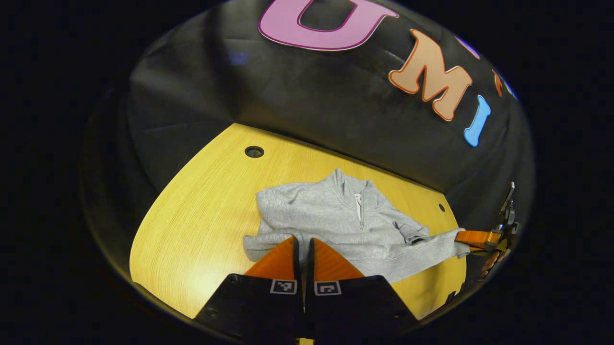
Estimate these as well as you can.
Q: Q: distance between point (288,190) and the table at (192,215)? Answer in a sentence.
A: Measured point to point, point (288,190) and the table at (192,215) are 0.213 m apart.
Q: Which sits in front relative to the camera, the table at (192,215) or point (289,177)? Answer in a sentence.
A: In the depth comparison of the table at (192,215) and point (289,177), the closer one is the table at (192,215).
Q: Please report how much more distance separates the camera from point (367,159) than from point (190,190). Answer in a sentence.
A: Taking point (190,190) as the reference, point (367,159) is farther away by 0.216 m.
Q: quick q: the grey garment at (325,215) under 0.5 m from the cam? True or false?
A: True.
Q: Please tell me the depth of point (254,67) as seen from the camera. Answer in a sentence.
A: The range from the camera to point (254,67) is 0.252 m.
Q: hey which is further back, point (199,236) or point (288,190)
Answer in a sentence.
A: In this photo, of point (199,236) and point (288,190), the more distant one is point (288,190).
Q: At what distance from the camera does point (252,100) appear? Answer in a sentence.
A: Point (252,100) appears at a camera distance of 0.328 m.
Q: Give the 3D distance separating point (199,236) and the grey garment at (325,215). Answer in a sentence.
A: A string stretched from point (199,236) to the grey garment at (325,215) would measure 0.251 m.
